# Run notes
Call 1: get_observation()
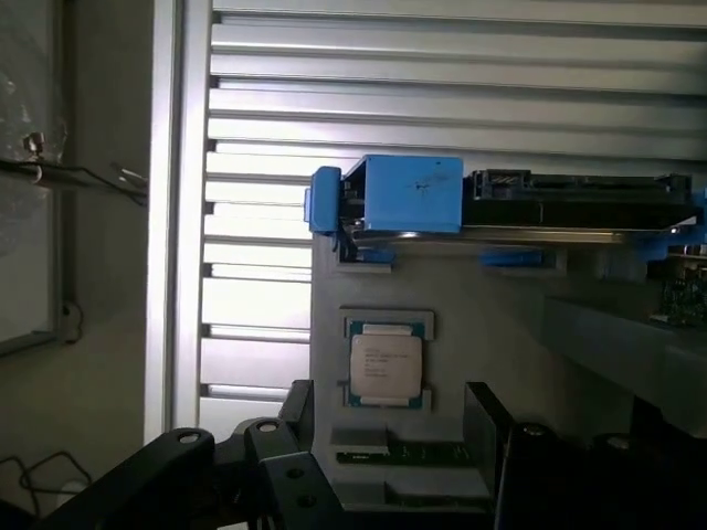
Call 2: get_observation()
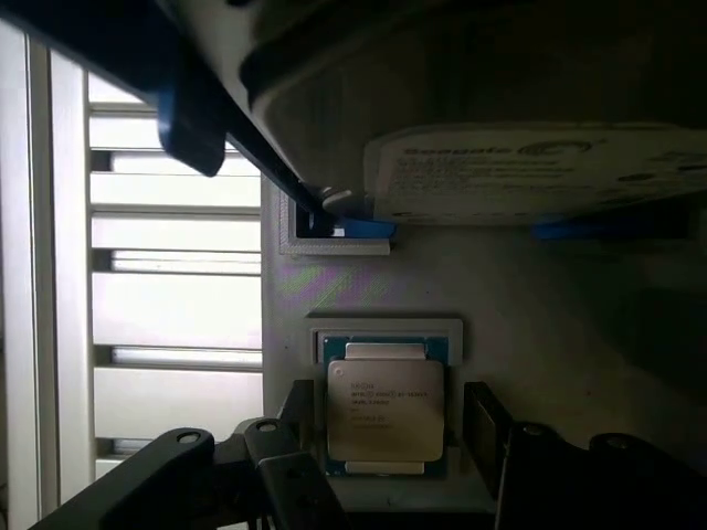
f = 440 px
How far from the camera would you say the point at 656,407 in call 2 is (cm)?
16.4 centimetres.

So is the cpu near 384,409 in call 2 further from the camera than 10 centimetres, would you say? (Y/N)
Y.

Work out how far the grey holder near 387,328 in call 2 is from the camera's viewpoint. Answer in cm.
15.8 centimetres.

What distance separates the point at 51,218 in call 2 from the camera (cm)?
17.8 centimetres.

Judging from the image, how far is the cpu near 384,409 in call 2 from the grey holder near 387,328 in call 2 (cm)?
2.8 centimetres.

